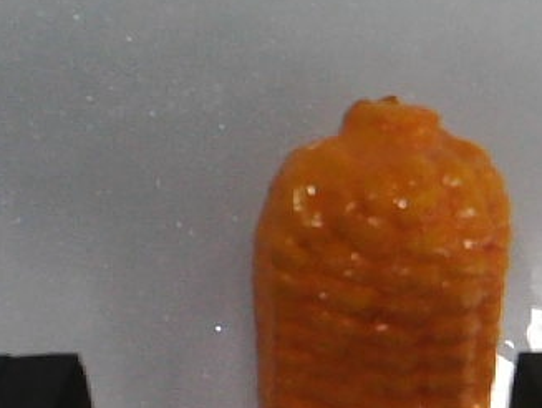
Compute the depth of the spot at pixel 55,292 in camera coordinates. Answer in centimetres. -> 18.1
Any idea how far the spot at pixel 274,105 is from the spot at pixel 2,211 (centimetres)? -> 6.4
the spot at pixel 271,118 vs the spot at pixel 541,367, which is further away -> spot at pixel 271,118
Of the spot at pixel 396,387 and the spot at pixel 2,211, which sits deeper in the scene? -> spot at pixel 2,211
